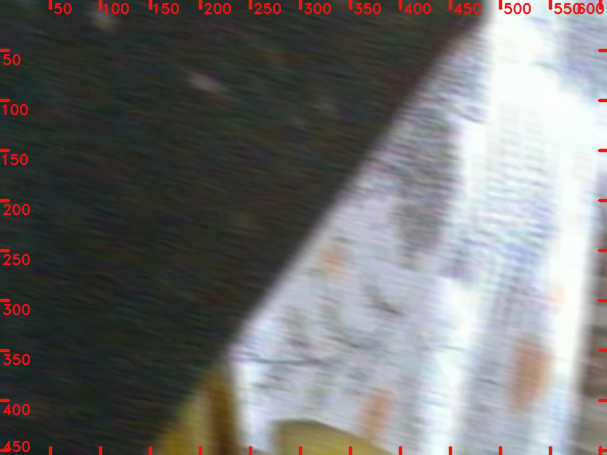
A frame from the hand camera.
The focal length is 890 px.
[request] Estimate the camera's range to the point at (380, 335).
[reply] 11.0 in
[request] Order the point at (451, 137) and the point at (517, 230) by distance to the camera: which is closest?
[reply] The point at (451, 137)
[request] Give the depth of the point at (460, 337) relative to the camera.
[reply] 13.8 in
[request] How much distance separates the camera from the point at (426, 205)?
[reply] 11.8 in
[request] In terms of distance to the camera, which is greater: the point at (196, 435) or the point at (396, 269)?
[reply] The point at (396, 269)
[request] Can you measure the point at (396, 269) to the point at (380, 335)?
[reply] 0.8 in
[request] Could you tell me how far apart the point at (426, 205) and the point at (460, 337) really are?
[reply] 2.8 in
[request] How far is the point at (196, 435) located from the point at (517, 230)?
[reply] 13.3 in
